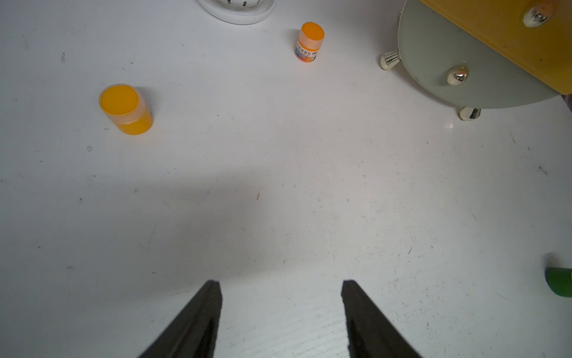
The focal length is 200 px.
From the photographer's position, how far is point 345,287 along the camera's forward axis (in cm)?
9.6

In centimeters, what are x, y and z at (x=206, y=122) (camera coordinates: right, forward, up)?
(-8.7, 23.1, 5.6)

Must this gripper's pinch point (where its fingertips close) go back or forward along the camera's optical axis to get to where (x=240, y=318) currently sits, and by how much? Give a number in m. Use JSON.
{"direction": "forward", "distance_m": 0.084}

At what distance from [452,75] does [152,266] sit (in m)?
0.403

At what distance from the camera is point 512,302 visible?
9.67 inches

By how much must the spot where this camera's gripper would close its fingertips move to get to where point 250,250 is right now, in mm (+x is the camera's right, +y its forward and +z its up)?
(-31, 104, -20)

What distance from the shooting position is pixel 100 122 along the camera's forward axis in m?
0.205

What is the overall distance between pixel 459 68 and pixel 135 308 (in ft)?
1.414

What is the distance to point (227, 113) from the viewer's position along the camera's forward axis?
240mm

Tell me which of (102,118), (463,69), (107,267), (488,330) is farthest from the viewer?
(463,69)

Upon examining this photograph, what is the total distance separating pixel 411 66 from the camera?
11.46 inches

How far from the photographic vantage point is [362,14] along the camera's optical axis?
364mm

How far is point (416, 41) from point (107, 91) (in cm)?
35.8

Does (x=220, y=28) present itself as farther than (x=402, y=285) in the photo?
Yes

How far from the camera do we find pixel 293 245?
209mm

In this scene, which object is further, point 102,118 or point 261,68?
point 261,68

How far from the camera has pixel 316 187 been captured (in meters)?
0.236

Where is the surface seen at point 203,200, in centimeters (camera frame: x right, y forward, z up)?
(-8.0, 20.4, -2.5)

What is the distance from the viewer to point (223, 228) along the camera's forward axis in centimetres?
20.0

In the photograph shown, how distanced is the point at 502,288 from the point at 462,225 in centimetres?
8.0

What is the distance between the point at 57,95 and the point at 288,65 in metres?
0.261

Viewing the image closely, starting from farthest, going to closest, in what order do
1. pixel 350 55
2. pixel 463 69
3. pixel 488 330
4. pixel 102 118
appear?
1. pixel 350 55
2. pixel 463 69
3. pixel 488 330
4. pixel 102 118

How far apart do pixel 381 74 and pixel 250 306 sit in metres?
0.354

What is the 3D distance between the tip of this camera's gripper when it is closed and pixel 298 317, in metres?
0.122

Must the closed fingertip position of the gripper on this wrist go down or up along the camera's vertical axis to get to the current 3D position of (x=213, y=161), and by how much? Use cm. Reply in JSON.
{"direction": "up", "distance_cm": 6.4}

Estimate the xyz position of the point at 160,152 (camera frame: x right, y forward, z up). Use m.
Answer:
(-0.127, 0.209, 0.021)

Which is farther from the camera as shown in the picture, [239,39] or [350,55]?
[350,55]
